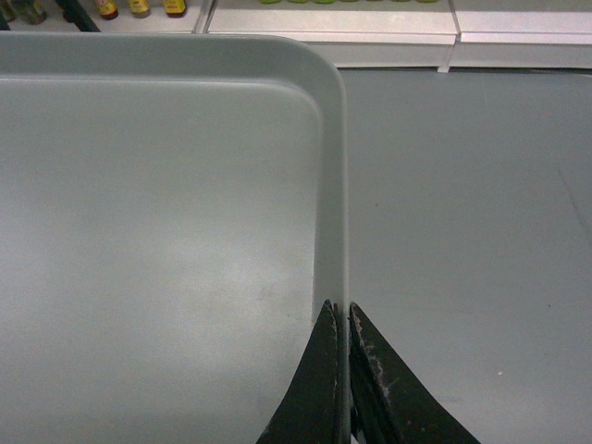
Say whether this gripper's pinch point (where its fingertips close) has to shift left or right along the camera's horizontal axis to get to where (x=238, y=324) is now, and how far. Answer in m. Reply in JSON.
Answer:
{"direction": "left", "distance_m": 0.027}

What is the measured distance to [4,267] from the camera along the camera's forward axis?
0.373ft

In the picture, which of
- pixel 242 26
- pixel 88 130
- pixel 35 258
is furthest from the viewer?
pixel 242 26

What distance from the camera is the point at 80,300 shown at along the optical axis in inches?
4.32

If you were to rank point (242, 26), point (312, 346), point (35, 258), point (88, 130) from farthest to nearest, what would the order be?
point (242, 26)
point (88, 130)
point (35, 258)
point (312, 346)

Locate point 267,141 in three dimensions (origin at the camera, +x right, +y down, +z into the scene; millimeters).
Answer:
(-13, -34, 139)

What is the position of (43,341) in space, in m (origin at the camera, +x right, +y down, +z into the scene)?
(-0.073, 0.032, 0.104)

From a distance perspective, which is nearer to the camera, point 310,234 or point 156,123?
point 310,234

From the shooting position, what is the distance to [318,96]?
14.4 centimetres

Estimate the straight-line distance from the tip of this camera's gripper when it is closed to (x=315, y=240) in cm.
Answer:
2.7

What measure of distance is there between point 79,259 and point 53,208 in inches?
0.93

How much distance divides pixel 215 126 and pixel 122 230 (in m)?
0.05

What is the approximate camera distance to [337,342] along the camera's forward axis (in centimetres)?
7.9

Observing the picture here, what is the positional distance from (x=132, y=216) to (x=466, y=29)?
4.950 feet

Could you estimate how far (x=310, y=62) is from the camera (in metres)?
0.14

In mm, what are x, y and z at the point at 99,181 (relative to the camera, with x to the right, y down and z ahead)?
(-72, -17, 131)

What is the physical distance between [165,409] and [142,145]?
0.09m

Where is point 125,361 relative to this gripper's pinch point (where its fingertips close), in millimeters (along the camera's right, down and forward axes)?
(-58, 14, 0)

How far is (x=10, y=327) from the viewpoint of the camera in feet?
0.35

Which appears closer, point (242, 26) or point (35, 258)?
point (35, 258)

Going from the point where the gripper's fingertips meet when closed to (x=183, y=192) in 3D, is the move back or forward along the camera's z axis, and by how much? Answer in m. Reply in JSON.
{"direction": "forward", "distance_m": 0.028}

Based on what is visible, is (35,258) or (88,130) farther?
(88,130)

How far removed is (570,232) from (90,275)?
4.041 ft

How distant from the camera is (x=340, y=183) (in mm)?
116

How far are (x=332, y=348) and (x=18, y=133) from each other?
0.479ft

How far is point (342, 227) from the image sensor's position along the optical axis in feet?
0.34

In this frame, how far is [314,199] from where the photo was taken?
0.13m
